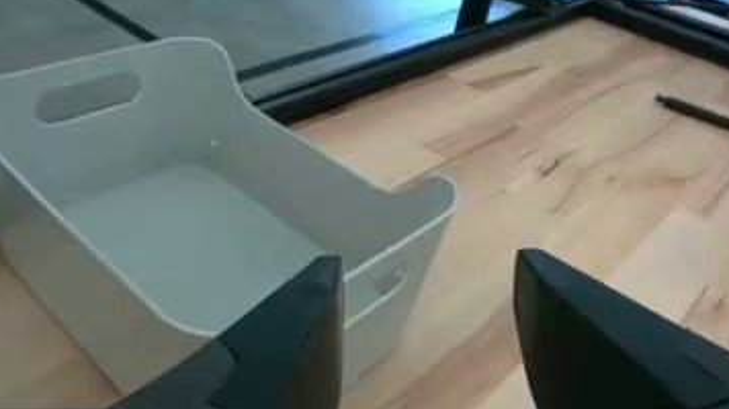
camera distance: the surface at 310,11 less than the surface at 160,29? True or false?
False
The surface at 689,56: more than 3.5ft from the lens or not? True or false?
False
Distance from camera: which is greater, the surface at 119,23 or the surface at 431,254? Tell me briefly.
Probably the surface at 119,23.
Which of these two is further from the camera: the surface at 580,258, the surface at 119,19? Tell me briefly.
Looks like the surface at 119,19.
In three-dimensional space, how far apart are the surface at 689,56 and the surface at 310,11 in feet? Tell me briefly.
~7.8ft
